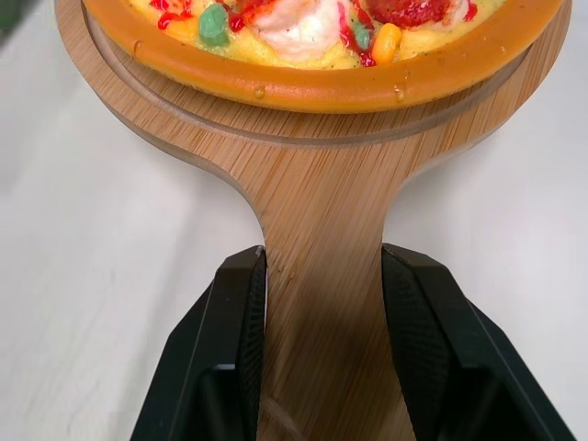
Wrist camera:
Operator: How far is the spot at pixel (376,410) from where the picture was taken?
A) 2 inches
B) 3 inches
Robot: B)
Operator: i need the depth for the peel at (312,175)
A) 2 inches
B) 4 inches
C) 1 inch
Robot: B)
Operator: Which one is more distant from the lens: the spot at pixel (134,287) or the spot at pixel (491,164)?
A) the spot at pixel (491,164)
B) the spot at pixel (134,287)
Robot: A)
Operator: Which is nearer in depth, the spot at pixel (346,27) or the spot at pixel (243,427)?
A) the spot at pixel (346,27)
B) the spot at pixel (243,427)
Robot: B)
Operator: Along the viewing direction, how far away is the spot at pixel (24,64)?
A) 5 inches
B) 7 inches
Robot: B)
Operator: Depth of the spot at pixel (143,137) from the viewer?
A) 2 inches
B) 5 inches
C) 1 inch
D) 3 inches
Robot: B)
